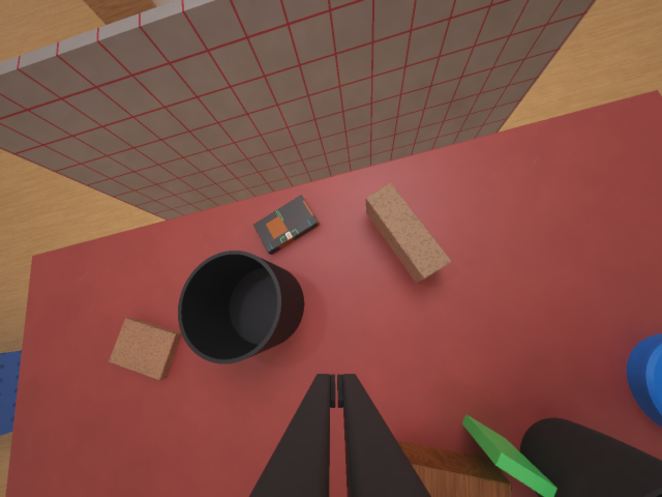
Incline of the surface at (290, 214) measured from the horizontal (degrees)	0
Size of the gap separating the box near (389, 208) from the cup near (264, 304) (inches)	4.5
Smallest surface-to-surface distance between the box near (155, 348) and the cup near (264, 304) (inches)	2.4
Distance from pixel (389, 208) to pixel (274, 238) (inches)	5.5
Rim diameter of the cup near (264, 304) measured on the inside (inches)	3.6
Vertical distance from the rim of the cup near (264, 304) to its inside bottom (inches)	3.1
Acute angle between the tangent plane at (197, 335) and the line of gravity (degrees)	0
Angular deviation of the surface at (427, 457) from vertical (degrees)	0
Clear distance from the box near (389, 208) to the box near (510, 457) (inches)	5.3
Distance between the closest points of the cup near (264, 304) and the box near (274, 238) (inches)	0.5
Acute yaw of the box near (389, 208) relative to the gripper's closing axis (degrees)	59
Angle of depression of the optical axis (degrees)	74
